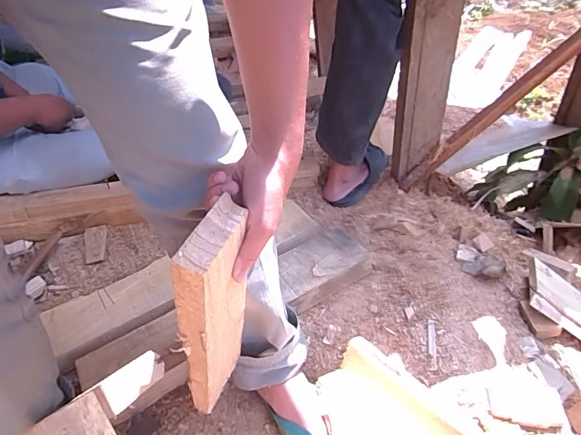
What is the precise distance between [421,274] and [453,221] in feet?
0.77

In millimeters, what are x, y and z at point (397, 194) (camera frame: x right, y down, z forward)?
(285, -61, 1085)

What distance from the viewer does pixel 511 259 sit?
93.5 centimetres

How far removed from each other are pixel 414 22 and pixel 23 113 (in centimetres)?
103.0

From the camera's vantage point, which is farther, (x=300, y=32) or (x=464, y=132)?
(x=464, y=132)

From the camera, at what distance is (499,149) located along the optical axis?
4.042 ft

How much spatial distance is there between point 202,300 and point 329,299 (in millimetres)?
513

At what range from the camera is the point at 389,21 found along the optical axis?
0.80 meters

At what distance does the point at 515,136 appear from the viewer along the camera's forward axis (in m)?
1.26

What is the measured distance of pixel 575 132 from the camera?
3.829 feet

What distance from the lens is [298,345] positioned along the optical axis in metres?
0.67

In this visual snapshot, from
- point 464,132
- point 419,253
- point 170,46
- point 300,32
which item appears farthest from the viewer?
point 464,132

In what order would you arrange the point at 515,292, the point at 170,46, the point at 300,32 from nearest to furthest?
1. the point at 300,32
2. the point at 170,46
3. the point at 515,292

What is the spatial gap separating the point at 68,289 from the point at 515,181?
1193mm

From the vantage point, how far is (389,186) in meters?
1.11

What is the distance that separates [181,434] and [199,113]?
53.0 cm

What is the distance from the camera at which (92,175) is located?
3.524 feet

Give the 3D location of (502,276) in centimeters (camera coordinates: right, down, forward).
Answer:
(43.5, 12.0, 83.8)

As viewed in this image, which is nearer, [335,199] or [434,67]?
[434,67]

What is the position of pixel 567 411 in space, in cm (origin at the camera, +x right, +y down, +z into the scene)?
(44.0, 30.7, 65.9)

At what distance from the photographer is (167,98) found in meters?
0.39

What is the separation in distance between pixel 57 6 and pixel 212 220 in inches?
8.99

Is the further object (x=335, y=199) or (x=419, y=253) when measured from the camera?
(x=335, y=199)
